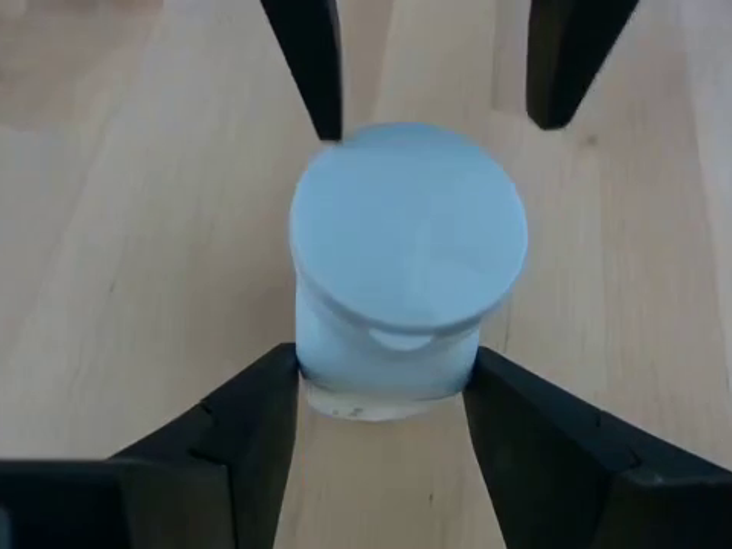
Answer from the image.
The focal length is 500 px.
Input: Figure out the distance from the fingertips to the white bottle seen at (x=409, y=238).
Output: 40 millimetres
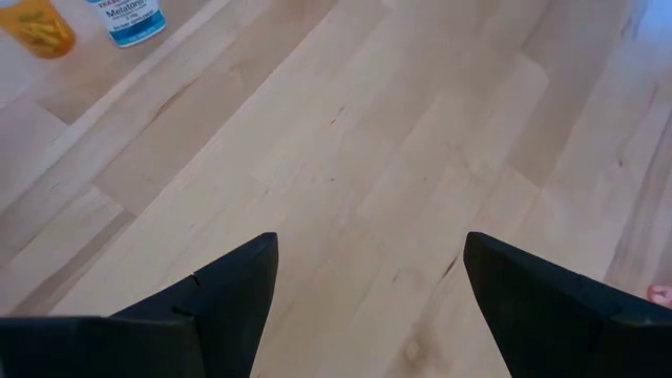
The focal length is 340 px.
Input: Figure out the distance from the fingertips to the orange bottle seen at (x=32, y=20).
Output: 322 millimetres
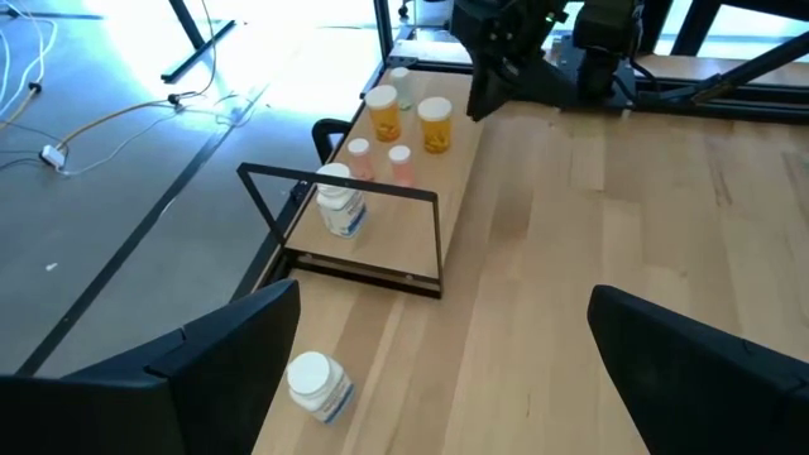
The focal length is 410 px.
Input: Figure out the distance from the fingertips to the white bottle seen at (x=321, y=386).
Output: 290 millimetres
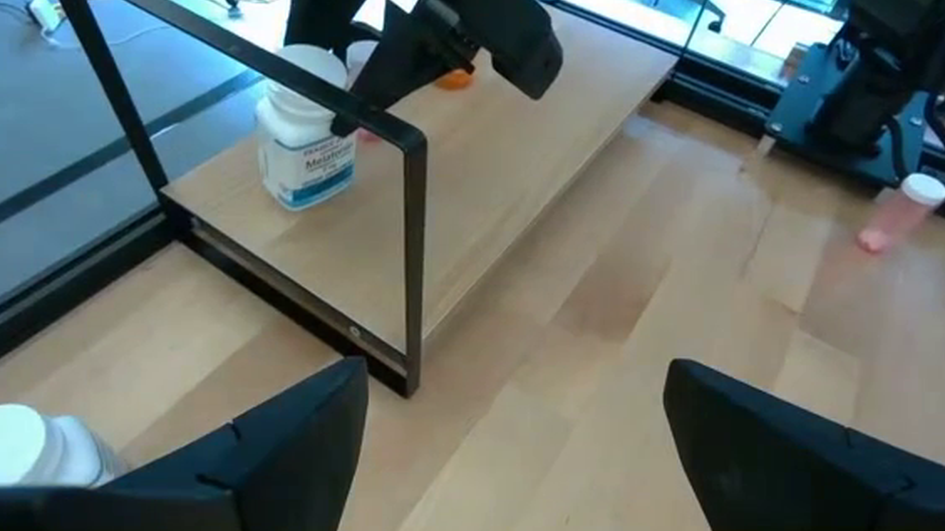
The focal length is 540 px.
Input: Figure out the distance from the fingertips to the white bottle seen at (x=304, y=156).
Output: 231 millimetres
